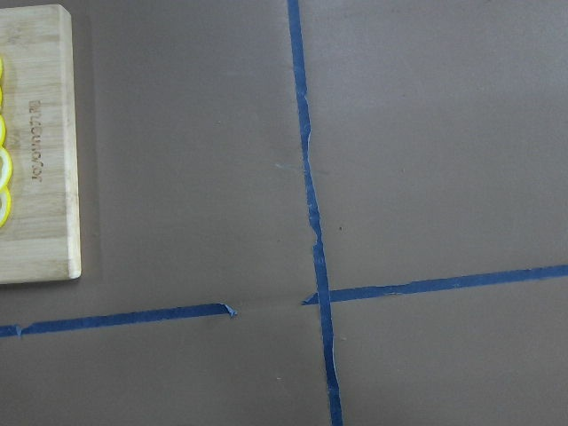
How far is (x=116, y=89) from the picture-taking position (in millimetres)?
371

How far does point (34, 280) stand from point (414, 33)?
396mm

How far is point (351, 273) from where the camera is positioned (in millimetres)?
357

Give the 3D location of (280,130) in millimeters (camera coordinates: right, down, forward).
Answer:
(-4, -72, 365)

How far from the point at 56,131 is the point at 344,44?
0.264m

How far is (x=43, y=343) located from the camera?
0.360m

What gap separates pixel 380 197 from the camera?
36.0 centimetres

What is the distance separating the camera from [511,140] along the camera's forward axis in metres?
0.359

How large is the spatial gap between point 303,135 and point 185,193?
0.117 m

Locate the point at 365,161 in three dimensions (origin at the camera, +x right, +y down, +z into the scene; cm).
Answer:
(7.1, -4.4, 36.2)

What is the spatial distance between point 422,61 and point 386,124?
0.214 ft

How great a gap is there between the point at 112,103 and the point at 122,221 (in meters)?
0.107

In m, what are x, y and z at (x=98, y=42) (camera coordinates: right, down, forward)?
(-0.171, -0.155, 0.374)

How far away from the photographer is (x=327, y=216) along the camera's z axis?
0.360m

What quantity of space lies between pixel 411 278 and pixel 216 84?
0.242 metres

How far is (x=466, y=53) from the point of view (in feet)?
1.196

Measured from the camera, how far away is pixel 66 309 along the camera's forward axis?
0.361 metres

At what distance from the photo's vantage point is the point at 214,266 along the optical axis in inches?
14.19
